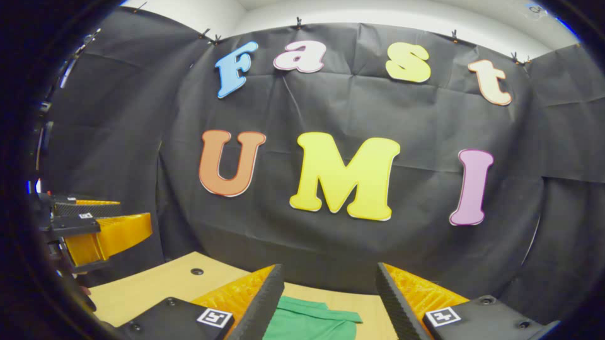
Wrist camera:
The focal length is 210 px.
The depth of the spot at (x=376, y=213) is sixty-three centimetres.
Of the spot at (x=205, y=192) and the spot at (x=406, y=283), the shallower in depth is the spot at (x=406, y=283).
Of the spot at (x=236, y=54) and the spot at (x=334, y=170), the one nearer the lens is the spot at (x=334, y=170).
The camera is separated from the spot at (x=281, y=238) by seventy centimetres.
